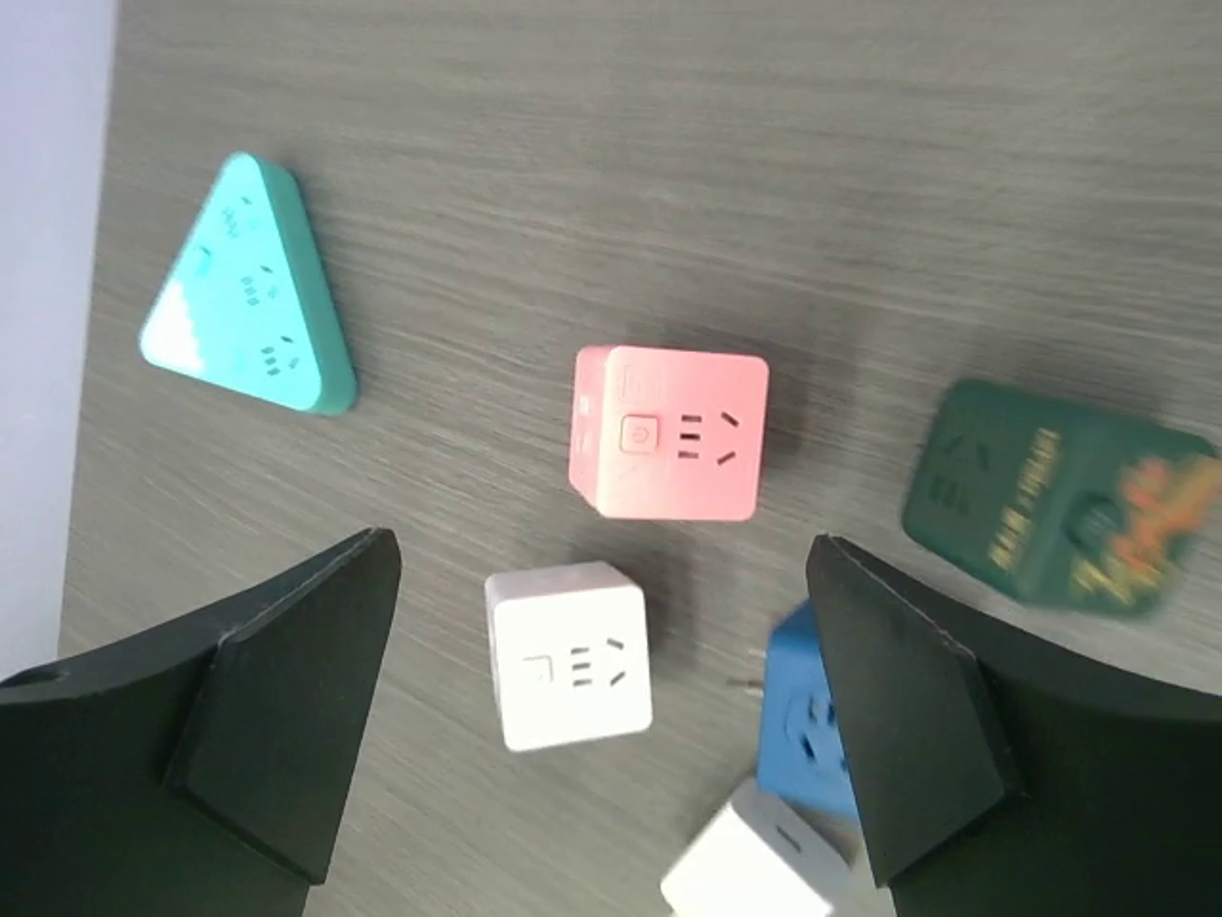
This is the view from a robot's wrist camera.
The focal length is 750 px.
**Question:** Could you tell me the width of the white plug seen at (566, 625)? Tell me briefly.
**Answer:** Looks like 2.3 inches.

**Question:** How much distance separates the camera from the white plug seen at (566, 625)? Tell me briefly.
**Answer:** I'd say 11.3 inches.

